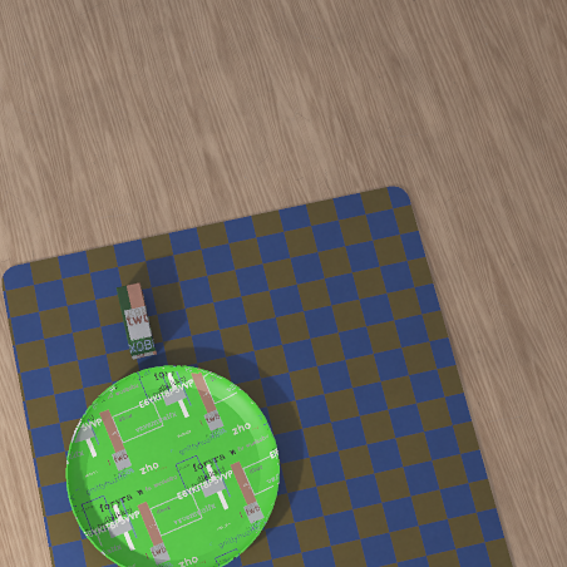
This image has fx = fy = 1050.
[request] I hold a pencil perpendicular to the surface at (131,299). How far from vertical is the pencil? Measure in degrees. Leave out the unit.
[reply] 0
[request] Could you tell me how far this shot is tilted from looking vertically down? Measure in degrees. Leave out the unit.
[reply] 17
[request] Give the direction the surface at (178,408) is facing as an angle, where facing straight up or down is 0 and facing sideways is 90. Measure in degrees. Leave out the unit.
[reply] 0
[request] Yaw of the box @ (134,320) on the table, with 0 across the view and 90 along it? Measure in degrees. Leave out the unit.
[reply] 76
